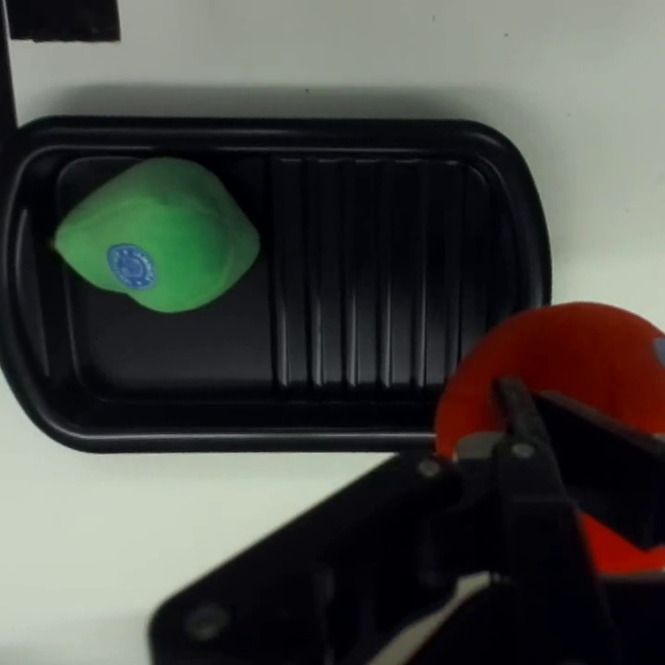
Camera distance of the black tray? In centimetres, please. Around 33.1 cm.
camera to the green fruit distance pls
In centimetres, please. Somewhere near 26.4 cm.
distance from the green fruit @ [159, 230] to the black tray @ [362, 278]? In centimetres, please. Approximately 10.1 cm.
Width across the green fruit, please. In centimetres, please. I'd put it at 6.7 cm.
